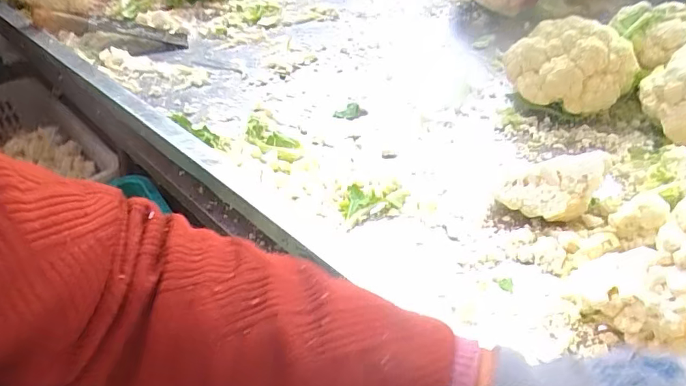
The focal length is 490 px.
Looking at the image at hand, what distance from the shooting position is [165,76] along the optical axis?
86.7cm

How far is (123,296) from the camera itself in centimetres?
25.1

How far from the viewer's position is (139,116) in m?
0.613

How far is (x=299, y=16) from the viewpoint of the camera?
1.140 metres

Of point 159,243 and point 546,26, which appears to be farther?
point 546,26

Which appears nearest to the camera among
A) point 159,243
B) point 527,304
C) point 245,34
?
point 159,243

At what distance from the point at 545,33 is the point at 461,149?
0.198m

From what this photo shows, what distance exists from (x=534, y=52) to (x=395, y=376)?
59.4 cm

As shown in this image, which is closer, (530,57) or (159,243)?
(159,243)

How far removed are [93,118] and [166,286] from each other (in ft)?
2.181

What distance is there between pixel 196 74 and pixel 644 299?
2.471 feet

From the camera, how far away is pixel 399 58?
0.962m

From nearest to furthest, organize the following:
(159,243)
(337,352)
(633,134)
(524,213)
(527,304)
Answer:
(337,352) < (159,243) < (527,304) < (524,213) < (633,134)

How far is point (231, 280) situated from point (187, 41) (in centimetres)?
88.5

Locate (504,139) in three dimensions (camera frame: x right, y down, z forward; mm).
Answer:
(230, -76, 703)

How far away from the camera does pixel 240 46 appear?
98.3cm

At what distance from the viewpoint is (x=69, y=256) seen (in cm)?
22.3

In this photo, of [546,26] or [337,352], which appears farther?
[546,26]

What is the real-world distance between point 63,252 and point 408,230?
0.387m

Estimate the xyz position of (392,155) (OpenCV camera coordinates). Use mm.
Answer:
(68, -52, 679)

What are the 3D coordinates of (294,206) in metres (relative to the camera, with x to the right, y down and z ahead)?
(-0.055, 0.016, 0.567)

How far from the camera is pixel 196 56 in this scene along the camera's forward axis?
3.195 feet

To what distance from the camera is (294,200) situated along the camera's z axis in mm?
569
